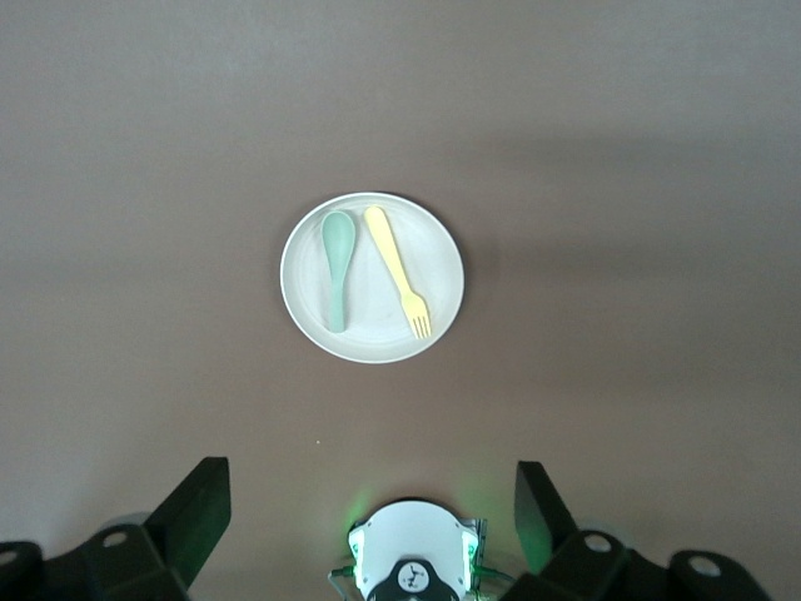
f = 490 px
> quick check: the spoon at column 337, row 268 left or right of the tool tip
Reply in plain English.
Looks like left.
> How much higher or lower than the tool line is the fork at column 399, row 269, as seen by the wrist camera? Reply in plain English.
6.9 centimetres up relative to the gripper axis.
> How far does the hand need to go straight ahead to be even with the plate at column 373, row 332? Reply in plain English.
Still 41.3 centimetres.
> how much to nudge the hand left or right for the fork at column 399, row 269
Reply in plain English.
About 0.5 centimetres to the right.
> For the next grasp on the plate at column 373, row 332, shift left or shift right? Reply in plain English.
I'm going with left.
